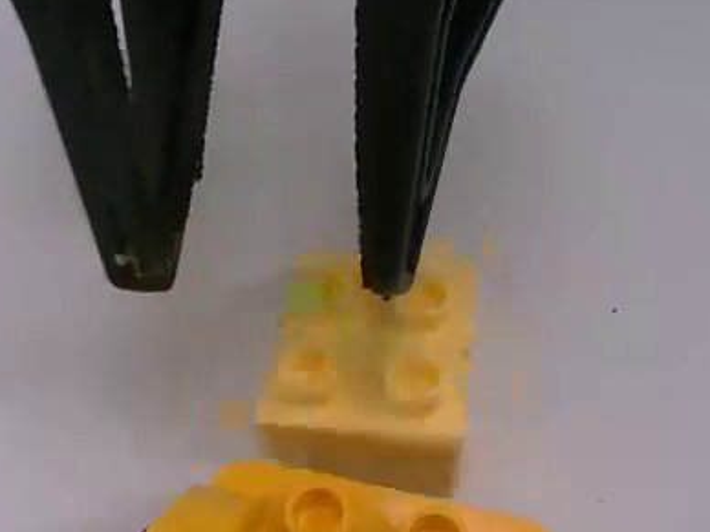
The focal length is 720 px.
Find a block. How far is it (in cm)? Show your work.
Location: (363, 401)
Endpoints: (279, 339), (466, 376)
Apparent size = √((466 - 279)² + (376 - 339)²) = 191 px
True size ≈ 3.1 cm
Depth = focal length · true size / apparent size = 720 · 3.1 / 191 = 11.7 cm
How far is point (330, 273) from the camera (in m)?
0.125
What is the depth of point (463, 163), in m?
0.168
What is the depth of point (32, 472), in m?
0.130
